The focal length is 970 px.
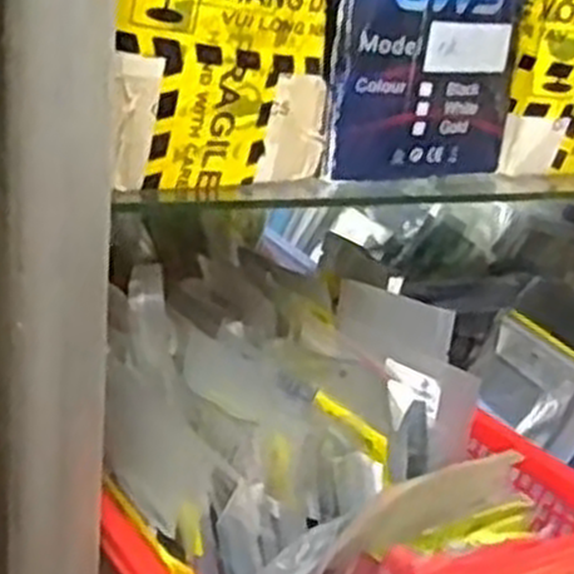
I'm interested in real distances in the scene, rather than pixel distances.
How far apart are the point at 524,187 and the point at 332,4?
134mm

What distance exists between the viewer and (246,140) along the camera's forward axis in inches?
14.79

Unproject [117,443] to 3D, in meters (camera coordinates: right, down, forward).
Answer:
(-0.064, 0.059, 0.373)

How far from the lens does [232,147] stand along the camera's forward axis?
37.5 cm

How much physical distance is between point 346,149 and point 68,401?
0.15 m

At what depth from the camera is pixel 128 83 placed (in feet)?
1.12

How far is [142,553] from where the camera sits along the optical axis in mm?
356

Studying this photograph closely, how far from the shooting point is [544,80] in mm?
425

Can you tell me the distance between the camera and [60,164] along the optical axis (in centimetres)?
30.5

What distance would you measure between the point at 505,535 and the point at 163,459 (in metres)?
0.14

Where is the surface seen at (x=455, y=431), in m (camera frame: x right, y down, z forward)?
(0.076, 0.065, 0.438)

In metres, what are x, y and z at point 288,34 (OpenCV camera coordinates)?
(0.001, -0.094, 0.361)

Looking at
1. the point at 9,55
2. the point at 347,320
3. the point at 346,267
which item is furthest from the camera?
the point at 346,267

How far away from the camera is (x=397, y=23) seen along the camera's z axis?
0.38 metres

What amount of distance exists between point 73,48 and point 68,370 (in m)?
0.11

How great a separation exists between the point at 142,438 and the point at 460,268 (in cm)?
42.4

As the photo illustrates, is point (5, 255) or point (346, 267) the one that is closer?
point (5, 255)

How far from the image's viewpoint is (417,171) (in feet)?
1.38

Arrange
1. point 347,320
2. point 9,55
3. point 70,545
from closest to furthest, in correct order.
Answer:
point 9,55 → point 70,545 → point 347,320

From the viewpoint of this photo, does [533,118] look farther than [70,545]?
Yes

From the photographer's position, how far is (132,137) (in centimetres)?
35.2

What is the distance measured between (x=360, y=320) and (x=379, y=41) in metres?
0.15

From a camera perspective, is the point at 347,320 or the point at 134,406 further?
the point at 347,320
